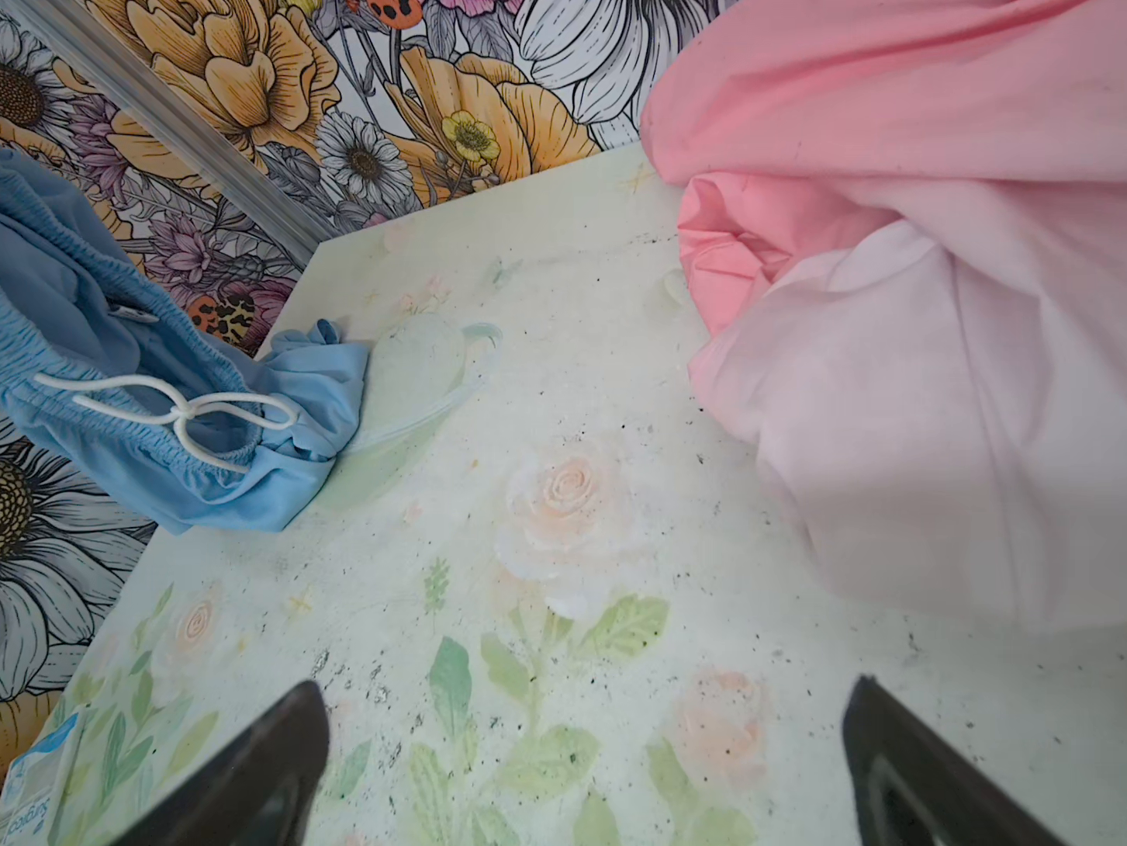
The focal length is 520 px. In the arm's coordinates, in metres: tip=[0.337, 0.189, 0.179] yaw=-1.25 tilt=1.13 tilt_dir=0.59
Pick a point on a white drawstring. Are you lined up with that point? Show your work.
White drawstring: at (187, 409)
Where the gripper would land if lowered vertically: (778, 747)
Error right in the picture ≈ -0.356 m
Error up in the picture ≈ 0.205 m
Picture right, in the arm's axes = (cos(yaw), sin(yaw)) = (cos(-1.25), sin(-1.25)) = (0.315, -0.949)
Picture up, in the arm's axes = (-sin(yaw), cos(yaw)) = (0.949, 0.315)
Move = error right × picture right + error up × picture up = -0.356 × (0.315, -0.949) + 0.205 × (0.949, 0.315) = (0.082, 0.402) m
Target = tip + move = (0.337, 0.189) + (0.082, 0.402) = (0.419, 0.591) m
Length of the move = √(0.082² + 0.402²) = 0.410 m
Lined up (within 0.02 m)? 0.410 ≥ 0.02, so no
